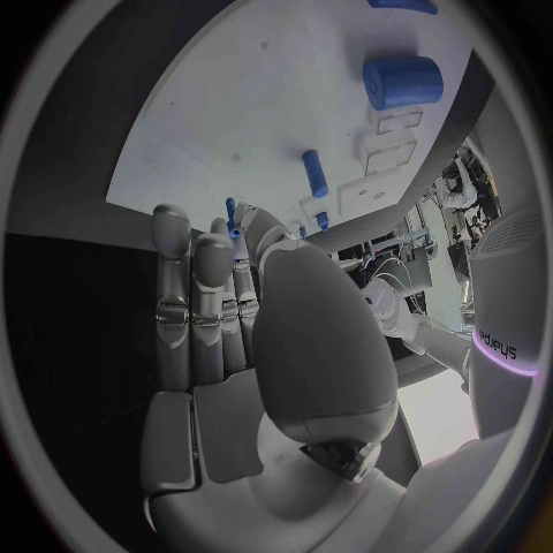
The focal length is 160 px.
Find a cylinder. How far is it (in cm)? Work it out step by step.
Location: (319, 189)
Opposite edges: (309, 151), (322, 197)
Size in pixels = sqrt((322 - 309)^2 + (197 - 151)^2) = 48 px
True size ≈ 3.9 cm
Depth = focal length * true size / size in pixels = 160 * 3.9 / 48 = 13.0 cm
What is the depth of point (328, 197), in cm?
23.6
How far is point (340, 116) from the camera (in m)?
0.104
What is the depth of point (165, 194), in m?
0.139
